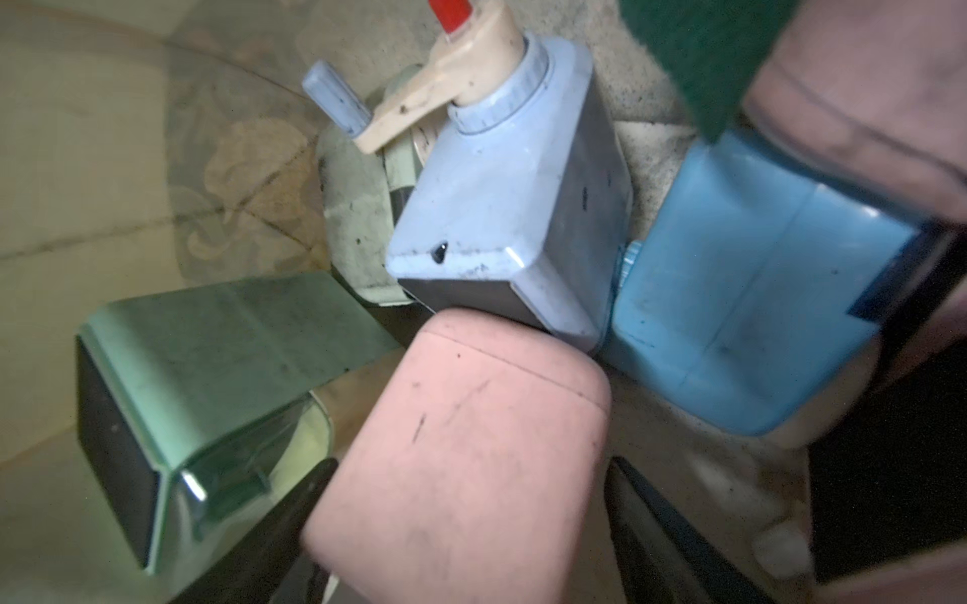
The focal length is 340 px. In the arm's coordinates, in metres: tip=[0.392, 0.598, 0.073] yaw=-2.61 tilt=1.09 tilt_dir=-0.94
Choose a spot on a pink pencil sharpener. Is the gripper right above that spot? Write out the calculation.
Pink pencil sharpener: pixel (460, 418)
Spot straight below the gripper: (478, 488)
Gap right in the image ~ 0.001 m
Gap up in the image ~ 0.008 m
Image right, in the arm's axes = (cos(yaw), sin(yaw)) = (cos(-2.61), sin(-2.61)) = (-0.862, -0.507)
Image up, in the arm's axes = (-sin(yaw), cos(yaw)) = (0.507, -0.862)
Move = gap right * image right + gap up * image up = 0.001 * (-0.862, -0.507) + 0.008 * (0.507, -0.862) = (0.003, -0.007) m
New position = tip + move = (0.392, 0.598) + (0.003, -0.007) = (0.395, 0.591) m
Length of the move = sqrt(0.003**2 + (-0.007)**2) = 0.008 m
Lined up (within 0.02 m)? 0.008 < 0.02, so yes
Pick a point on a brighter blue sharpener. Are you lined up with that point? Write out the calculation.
Brighter blue sharpener: pixel (733, 324)
Spot straight below the gripper: (478, 488)
Gap right in the image ~ 0.073 m
Gap up in the image ~ 0.035 m
Image right, in the arm's axes = (cos(yaw), sin(yaw)) = (cos(-2.61), sin(-2.61)) = (-0.862, -0.507)
Image up, in the arm's axes = (-sin(yaw), cos(yaw)) = (0.507, -0.862)
Move = gap right * image right + gap up * image up = 0.073 * (-0.862, -0.507) + 0.035 * (0.507, -0.862) = (-0.045, -0.067) m
New position = tip + move = (0.392, 0.598) + (-0.045, -0.067) = (0.347, 0.531) m
Length of the move = sqrt((-0.045)**2 + (-0.067)**2) = 0.081 m
Lined up (within 0.02 m)? 0.081 >= 0.02, so no
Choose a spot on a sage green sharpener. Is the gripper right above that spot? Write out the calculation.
Sage green sharpener: pixel (209, 366)
Spot straight below the gripper: (478, 488)
Gap right in the image ~ -0.063 m
Gap up in the image ~ 0.021 m
Image right, in the arm's axes = (cos(yaw), sin(yaw)) = (cos(-2.61), sin(-2.61)) = (-0.862, -0.507)
Image up, in the arm's axes = (-sin(yaw), cos(yaw)) = (0.507, -0.862)
Move = gap right * image right + gap up * image up = -0.063 * (-0.862, -0.507) + 0.021 * (0.507, -0.862) = (0.065, 0.014) m
New position = tip + move = (0.392, 0.598) + (0.065, 0.014) = (0.457, 0.612) m
Length of the move = sqrt(0.065**2 + 0.014**2) = 0.066 m
Lined up (within 0.02 m)? 0.066 >= 0.02, so no
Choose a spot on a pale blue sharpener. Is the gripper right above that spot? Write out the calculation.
Pale blue sharpener: pixel (502, 209)
Spot straight below the gripper: (478, 488)
Gap right in the image ~ 0.014 m
Gap up in the image ~ 0.050 m
Image right, in the arm's axes = (cos(yaw), sin(yaw)) = (cos(-2.61), sin(-2.61)) = (-0.862, -0.507)
Image up, in the arm's axes = (-sin(yaw), cos(yaw)) = (0.507, -0.862)
Move = gap right * image right + gap up * image up = 0.014 * (-0.862, -0.507) + 0.050 * (0.507, -0.862) = (0.013, -0.050) m
New position = tip + move = (0.392, 0.598) + (0.013, -0.050) = (0.405, 0.548) m
Length of the move = sqrt(0.013**2 + (-0.050)**2) = 0.052 m
Lined up (within 0.02 m)? 0.052 >= 0.02, so no
